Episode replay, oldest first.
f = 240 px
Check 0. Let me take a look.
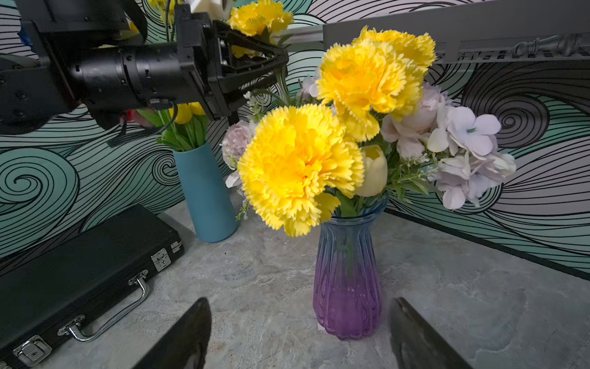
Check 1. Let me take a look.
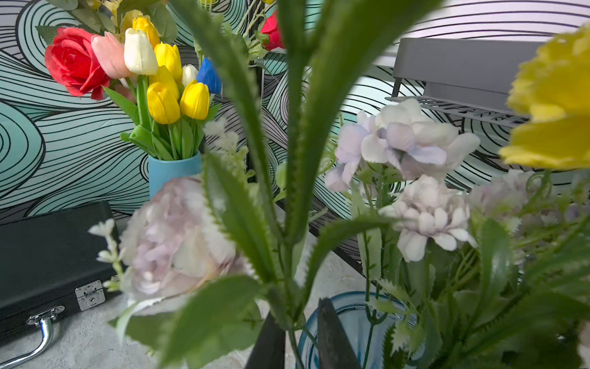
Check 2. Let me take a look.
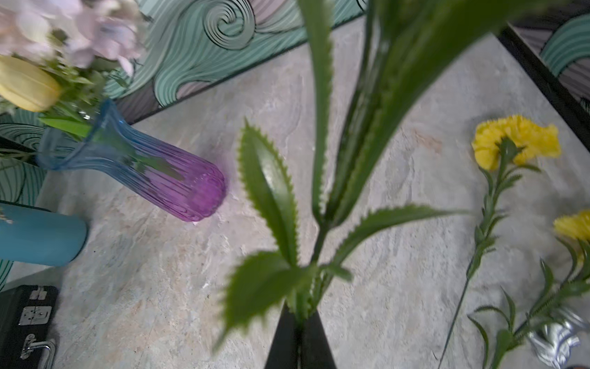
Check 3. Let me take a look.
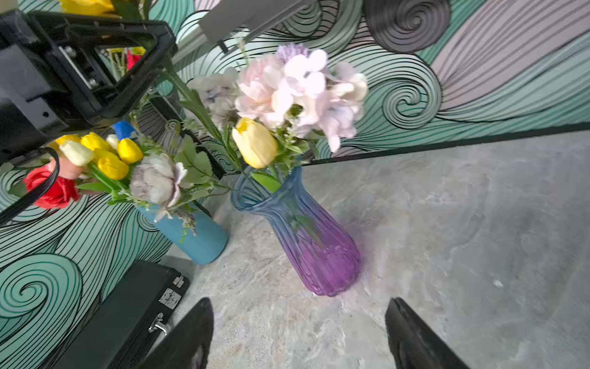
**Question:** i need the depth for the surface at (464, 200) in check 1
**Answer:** 0.109 m

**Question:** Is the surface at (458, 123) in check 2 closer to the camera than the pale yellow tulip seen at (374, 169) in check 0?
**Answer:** nope

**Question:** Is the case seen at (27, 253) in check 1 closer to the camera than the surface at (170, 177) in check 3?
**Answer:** nope

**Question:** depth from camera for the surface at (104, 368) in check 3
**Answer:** 0.435 m

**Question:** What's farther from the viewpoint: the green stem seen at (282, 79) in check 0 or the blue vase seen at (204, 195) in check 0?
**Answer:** the blue vase

